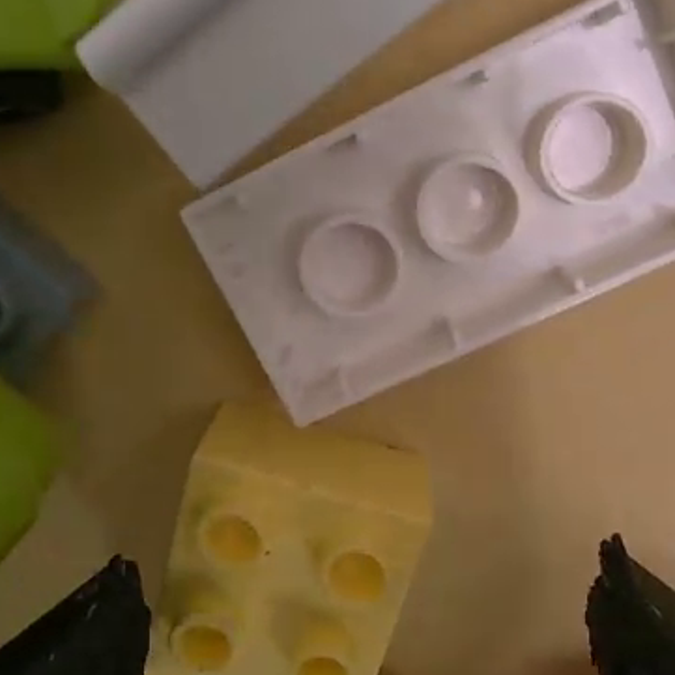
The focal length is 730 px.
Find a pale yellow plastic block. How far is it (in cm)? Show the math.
Position in the image: (303, 526)
Edge pixels: (176, 537), (400, 603)
Size in the image = sqrt((400 - 176)^2 + (603 - 537)^2) = 234 px
Physical size: about 3.1 cm
Depth = focal length * physical size / size in the image = 730 * 3.1 / 234 = 9.7 cm
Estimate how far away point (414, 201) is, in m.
0.092
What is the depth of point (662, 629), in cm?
7.9
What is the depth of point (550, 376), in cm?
10.9
